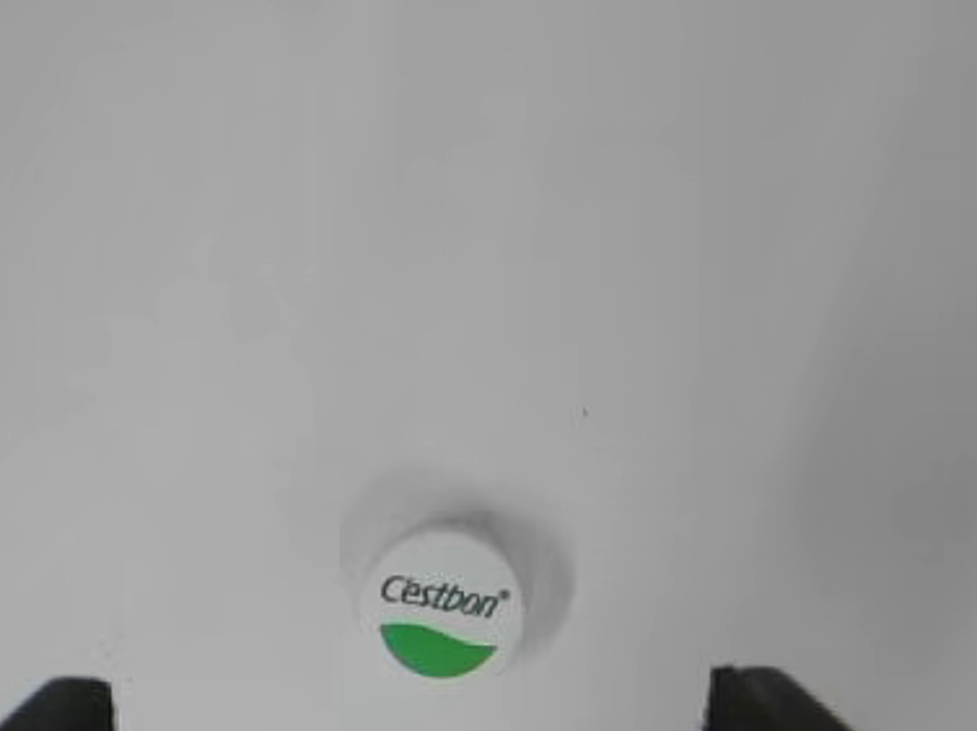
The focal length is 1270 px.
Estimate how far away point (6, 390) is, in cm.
22.9
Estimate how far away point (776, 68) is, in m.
0.221
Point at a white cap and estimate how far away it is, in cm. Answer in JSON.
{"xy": [441, 610], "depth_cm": 22.0}
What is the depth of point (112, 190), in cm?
22.6
